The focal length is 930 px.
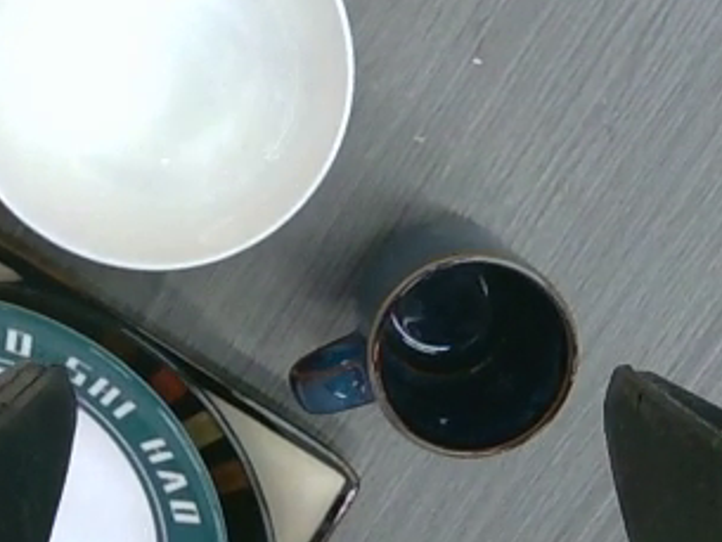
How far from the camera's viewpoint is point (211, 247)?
0.282 metres

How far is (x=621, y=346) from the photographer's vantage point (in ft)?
1.190

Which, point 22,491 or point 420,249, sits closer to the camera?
point 22,491

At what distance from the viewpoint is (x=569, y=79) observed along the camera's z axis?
0.341m

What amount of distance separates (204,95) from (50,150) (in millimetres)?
55

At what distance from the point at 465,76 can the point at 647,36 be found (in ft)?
0.225

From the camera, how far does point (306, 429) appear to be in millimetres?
360

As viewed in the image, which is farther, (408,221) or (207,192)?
(408,221)

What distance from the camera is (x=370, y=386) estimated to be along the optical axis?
283mm

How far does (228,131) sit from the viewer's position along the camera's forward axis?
31.9cm

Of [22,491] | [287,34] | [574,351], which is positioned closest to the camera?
[22,491]

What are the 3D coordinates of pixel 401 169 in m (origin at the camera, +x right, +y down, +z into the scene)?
(0.015, -0.038, 0.344)

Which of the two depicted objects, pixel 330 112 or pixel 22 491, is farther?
pixel 330 112

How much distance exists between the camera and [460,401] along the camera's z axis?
312 mm

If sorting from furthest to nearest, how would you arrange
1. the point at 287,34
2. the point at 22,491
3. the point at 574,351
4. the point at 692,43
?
the point at 692,43
the point at 287,34
the point at 574,351
the point at 22,491

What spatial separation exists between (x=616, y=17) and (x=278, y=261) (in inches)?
6.01

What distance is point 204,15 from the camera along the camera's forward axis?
0.311 meters

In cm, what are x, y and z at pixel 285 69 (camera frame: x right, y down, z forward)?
(-2.5, -6.6, 30.3)

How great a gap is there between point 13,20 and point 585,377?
242 mm

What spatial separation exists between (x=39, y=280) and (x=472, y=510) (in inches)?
7.43

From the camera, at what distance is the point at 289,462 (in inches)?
13.52

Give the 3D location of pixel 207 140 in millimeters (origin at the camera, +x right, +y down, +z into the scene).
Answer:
(-53, -45, 321)

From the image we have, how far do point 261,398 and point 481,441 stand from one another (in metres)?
0.105
